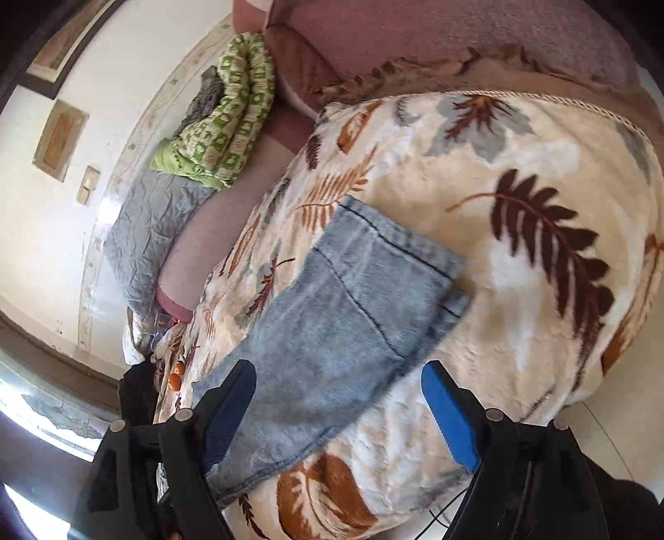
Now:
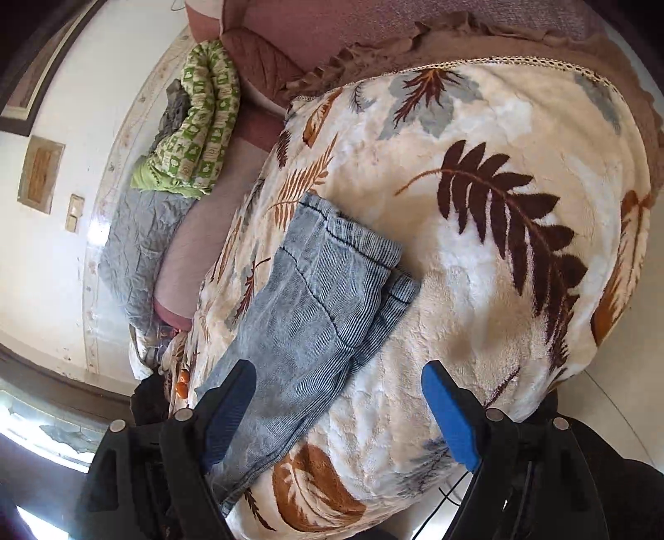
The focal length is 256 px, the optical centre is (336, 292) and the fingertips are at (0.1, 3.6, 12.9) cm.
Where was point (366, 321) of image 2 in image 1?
[421, 331]
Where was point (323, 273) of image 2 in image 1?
[369, 278]
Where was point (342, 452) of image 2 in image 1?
[367, 464]
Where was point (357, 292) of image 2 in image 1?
[412, 301]
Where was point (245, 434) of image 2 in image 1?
[252, 438]
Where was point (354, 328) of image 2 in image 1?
[408, 337]
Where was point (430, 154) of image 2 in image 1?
[483, 178]
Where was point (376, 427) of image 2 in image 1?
[410, 440]
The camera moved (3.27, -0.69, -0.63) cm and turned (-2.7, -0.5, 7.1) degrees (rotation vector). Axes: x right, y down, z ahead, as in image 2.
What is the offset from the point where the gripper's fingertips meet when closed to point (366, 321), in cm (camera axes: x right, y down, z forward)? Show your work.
Match in image 1: (421, 331)
Lens distortion: small
With the camera's turn undone = (421, 331) rotated by (2.7, 0.5, -7.1) degrees = (426, 308)
Disparity in x = 426 − 366 = 60 px
Pixels from centre = 426 − 336 = 90 px
Depth = (focal length × move right − pixels from centre × move ahead) / disparity = (256 × 3.27 − 90 × (-0.63)) / 60 = (837.12 − (-56.7)) / 60 = 893.82 / 60 = 14.9 cm
Right of the camera = (x − centre x) × depth / focal length = (366 − 336) × 14.9 / 256 = 1.7 cm
Down from the camera = (y − centre y) × depth / focal length = (321 − 292) × 14.9 / 256 = 1.7 cm
From the fingertips = (right, down, depth) − fingertips = (1.7, 1.7, 14.9) − (0.1, 3.6, 12.9) = (1.6, -1.9, 2.0) cm
Between the fingers? no
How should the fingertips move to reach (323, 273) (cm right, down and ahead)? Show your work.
Match in image 1: (369, 278)
Lens distortion: small
With the camera's turn undone = (369, 278) rotated by (2.7, 0.5, -7.1) degrees = (369, 262)
Disparity in x = 369 − 323 = 46 px
Pixels from centre = 369 − 336 = 33 px
Depth = (focal length × move right − pixels from centre × move ahead) / disparity = (256 × 3.27 − 33 × (-0.63)) / 46 = (837.12 − (-20.79)) / 46 = 857.91 / 46 = 18.7 cm
Right of the camera = (x − centre x) × depth / focal length = (323 − 336) × 18.7 / 256 = -0.9 cm
Down from the camera = (y − centre y) × depth / focal length = (273 − 292) × 18.7 / 256 = -1.4 cm
From the fingertips = (right, down, depth) − fingertips = (-0.9, -1.4, 18.7) − (0.1, 3.6, 12.9) = (-1.0, -5.0, 5.8) cm
Between the fingers? no
